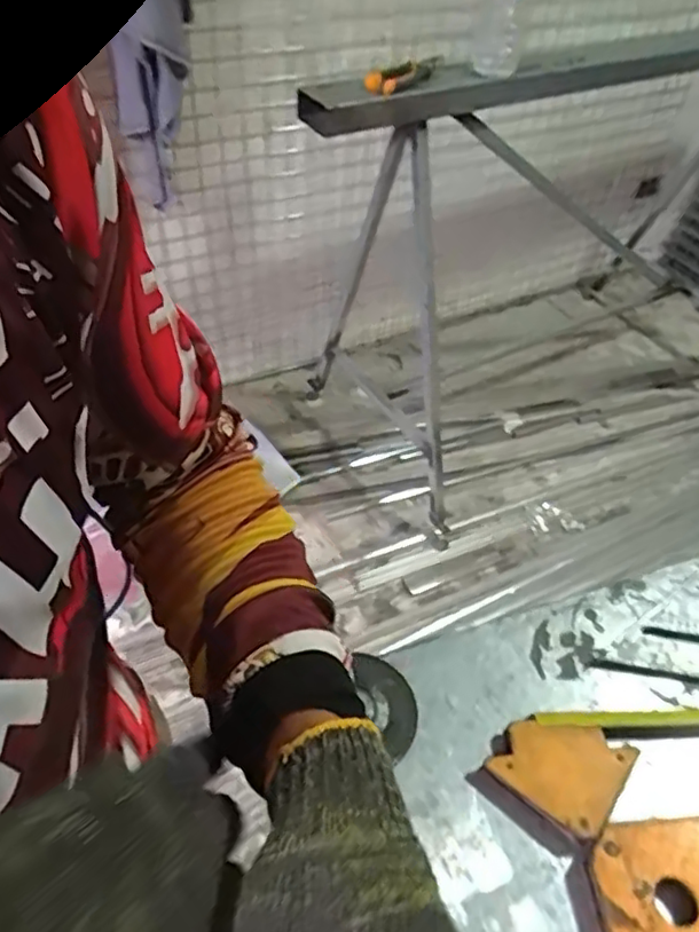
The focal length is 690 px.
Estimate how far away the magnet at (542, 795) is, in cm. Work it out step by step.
Edge pixels: (505, 729), (609, 815)
Real size parallel to the image plane ≈ 9.8 cm
Apparent size = √((609 − 505)² + (815 − 729)²) = 135 px
Distance from the camera = focal length × real size / apparent size = 690 × 9.8 / 135 = 50.1 cm
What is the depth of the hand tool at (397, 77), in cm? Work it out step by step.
Edge pixels: (363, 81), (440, 61)
Real size parallel to the image plane ≈ 13.6 cm
Apparent size = √((440 − 363)² + (81 − 61)²) = 80 px
Distance from the camera = focal length × real size / apparent size = 690 × 13.6 / 80 = 117.3 cm
